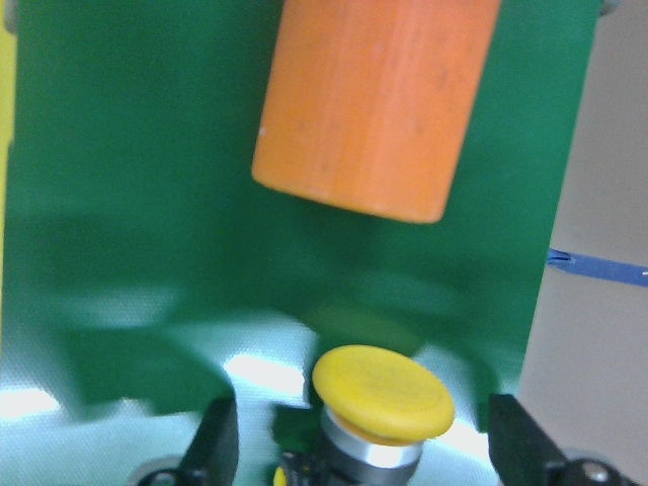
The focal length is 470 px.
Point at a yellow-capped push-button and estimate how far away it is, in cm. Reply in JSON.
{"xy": [381, 394], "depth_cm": 12.6}
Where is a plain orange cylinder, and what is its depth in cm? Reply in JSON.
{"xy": [372, 88], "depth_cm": 9.6}
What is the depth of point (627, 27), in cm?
21.0
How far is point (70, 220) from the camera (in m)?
0.119
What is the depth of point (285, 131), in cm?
10.5
